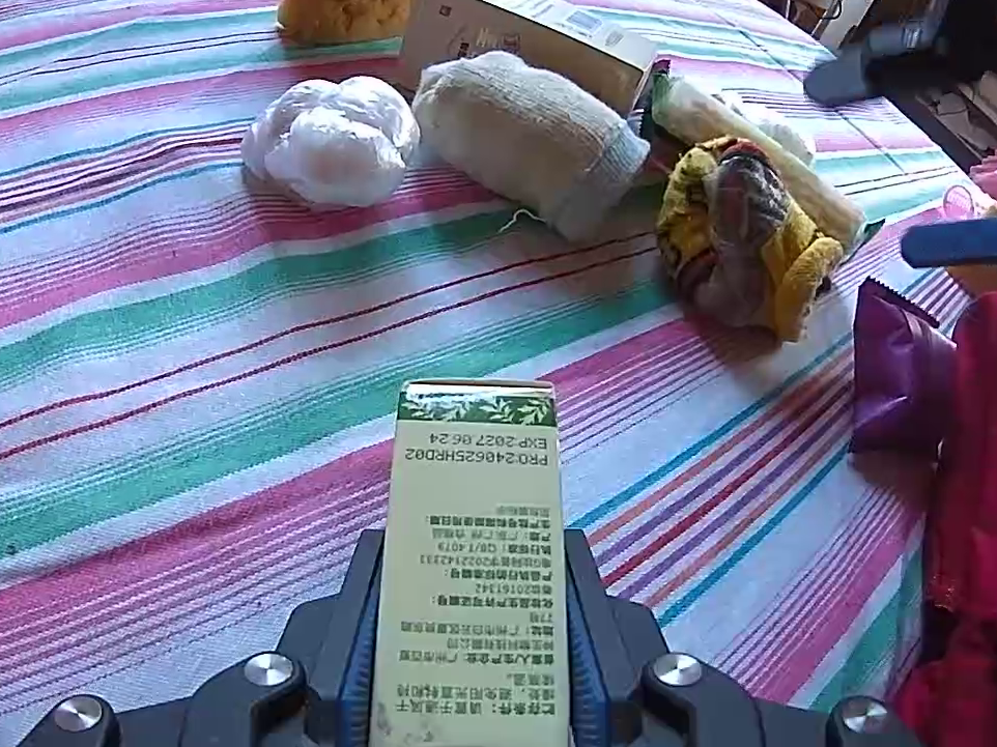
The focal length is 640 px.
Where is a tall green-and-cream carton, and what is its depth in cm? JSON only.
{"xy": [475, 567], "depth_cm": 9.7}
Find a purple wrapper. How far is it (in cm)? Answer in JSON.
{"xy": [894, 381], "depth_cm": 18.3}
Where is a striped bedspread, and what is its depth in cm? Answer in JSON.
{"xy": [69, 329], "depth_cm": 14.1}
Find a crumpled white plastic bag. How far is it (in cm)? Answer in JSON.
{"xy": [328, 138], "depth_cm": 16.3}
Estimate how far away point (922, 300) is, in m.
0.28
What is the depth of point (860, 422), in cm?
19.0
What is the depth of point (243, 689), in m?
0.07
